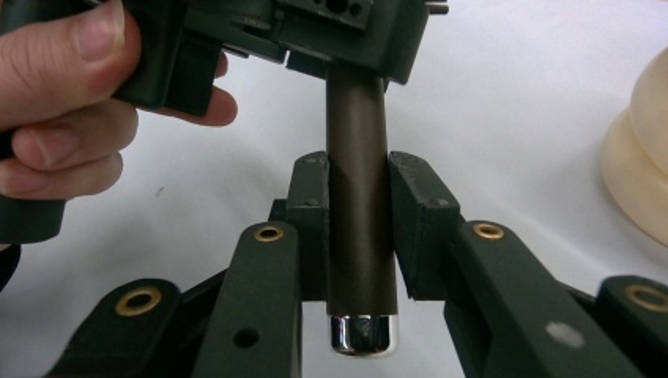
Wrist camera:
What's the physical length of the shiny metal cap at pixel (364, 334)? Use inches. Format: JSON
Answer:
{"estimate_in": 0.7}
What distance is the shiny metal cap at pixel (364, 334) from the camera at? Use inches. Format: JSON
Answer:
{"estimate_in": 3.4}
